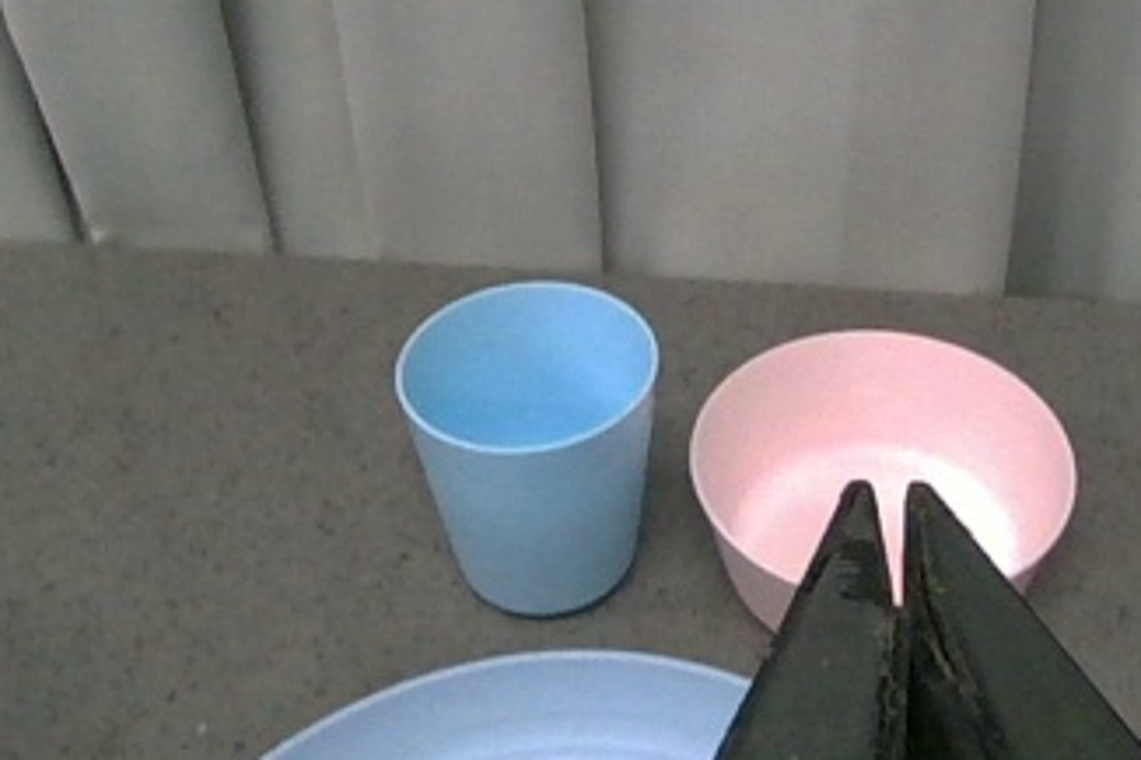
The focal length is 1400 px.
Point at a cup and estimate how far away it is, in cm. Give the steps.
Position in the image: (523, 383)
Opposite edges: (526, 281), (526, 614)
Apparent span = 614 − 281 = 333 px
Physical span ≈ 10.2 cm
Depth = focal length × physical span / apparent span = 1400 × 10.2 / 333 = 42.9 cm
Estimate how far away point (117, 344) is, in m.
0.55
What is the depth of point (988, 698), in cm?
7.6
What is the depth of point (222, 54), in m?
0.56
